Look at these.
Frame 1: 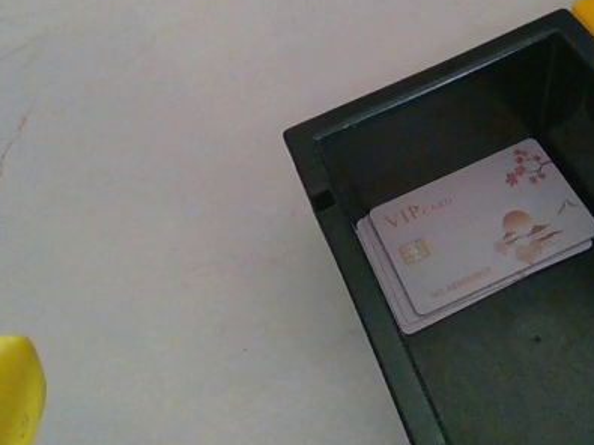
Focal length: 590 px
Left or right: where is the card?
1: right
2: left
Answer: 1
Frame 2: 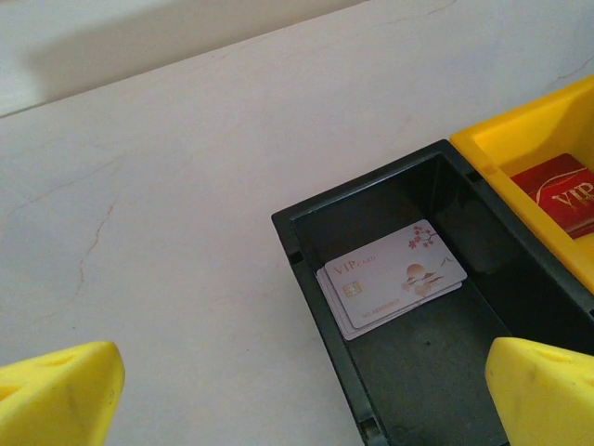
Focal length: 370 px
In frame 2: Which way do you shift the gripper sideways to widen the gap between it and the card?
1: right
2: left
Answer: 2
